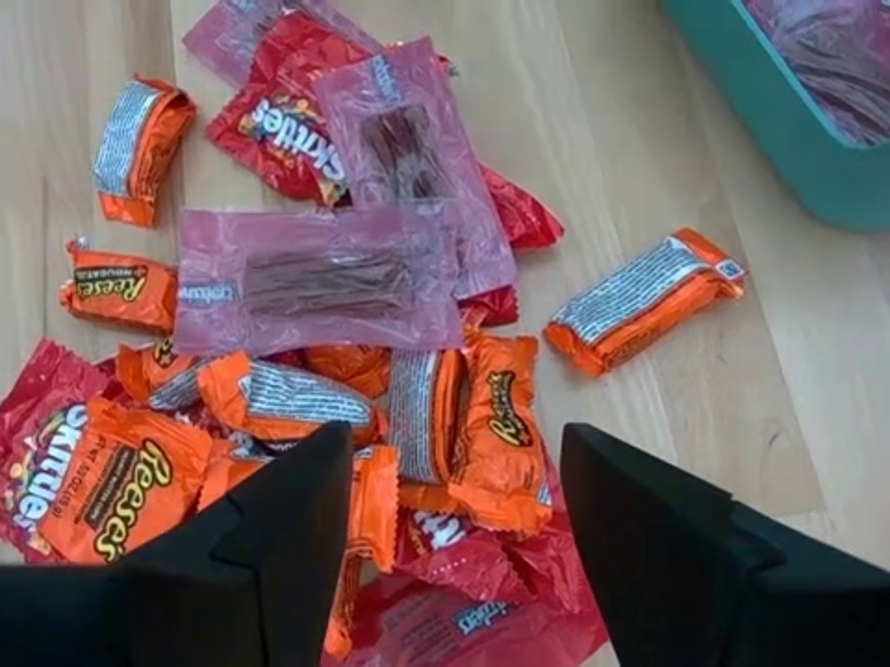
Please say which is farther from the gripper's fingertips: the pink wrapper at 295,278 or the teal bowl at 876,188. the teal bowl
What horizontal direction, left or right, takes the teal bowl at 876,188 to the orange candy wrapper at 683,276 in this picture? left
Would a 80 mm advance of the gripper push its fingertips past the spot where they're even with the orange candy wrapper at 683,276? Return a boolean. false
